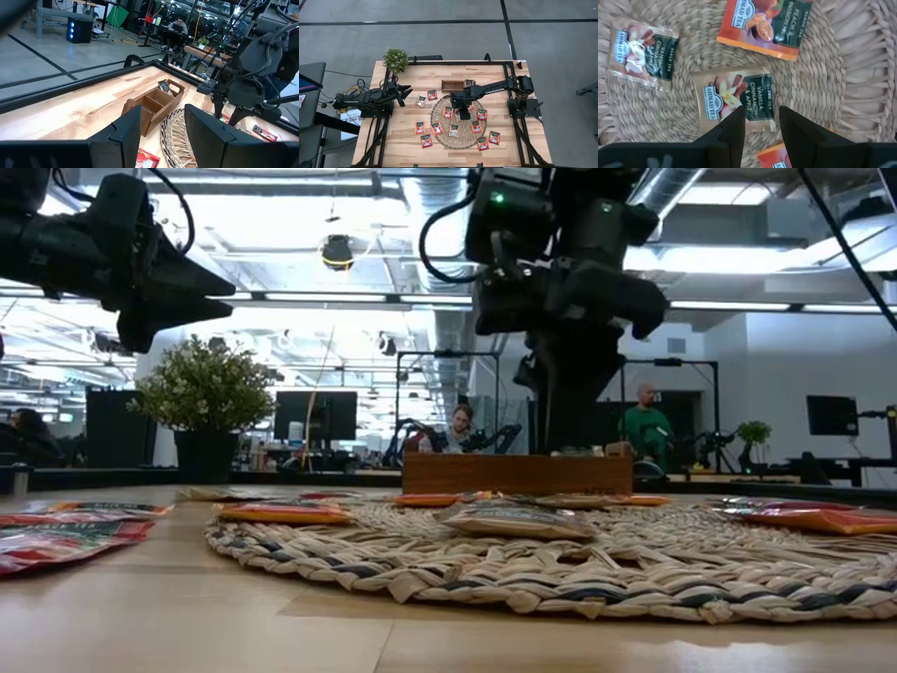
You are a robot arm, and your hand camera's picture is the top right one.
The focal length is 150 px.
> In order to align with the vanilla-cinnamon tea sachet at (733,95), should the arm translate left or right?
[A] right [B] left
B
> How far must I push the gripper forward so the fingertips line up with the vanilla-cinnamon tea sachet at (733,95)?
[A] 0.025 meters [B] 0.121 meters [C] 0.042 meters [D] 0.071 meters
C
